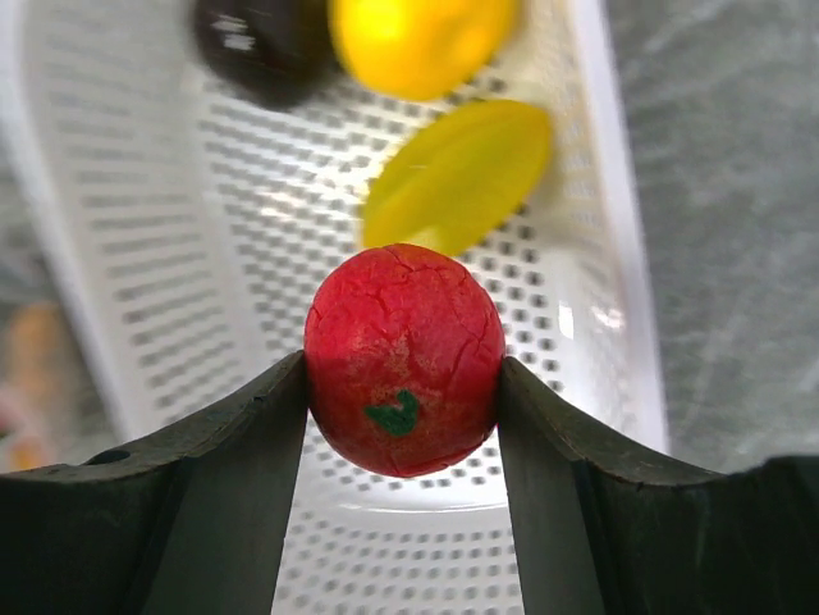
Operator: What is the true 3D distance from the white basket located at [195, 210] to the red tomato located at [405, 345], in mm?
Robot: about 204 mm
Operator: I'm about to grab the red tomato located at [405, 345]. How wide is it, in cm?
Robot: about 5 cm
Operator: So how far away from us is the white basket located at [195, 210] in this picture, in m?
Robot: about 0.27 m
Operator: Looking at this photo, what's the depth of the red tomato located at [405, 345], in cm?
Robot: about 12 cm
